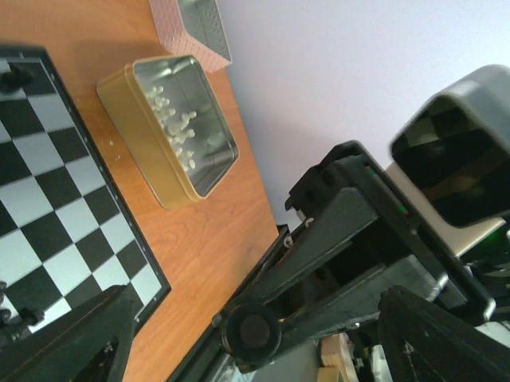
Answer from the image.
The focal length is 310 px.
Ignoring sideways offset, the small black pawn @ [14, 79] is ahead of the fingertips along the gripper's axis by 19.5 cm.
The in-plane displacement between the gripper axis and the small black pawn @ [14, 79] amounts to 19.9 cm left and 5.0 cm up.
Depth-wise, along the approach, the board @ [73, 243] lies in front of the fingers by 15.1 cm.
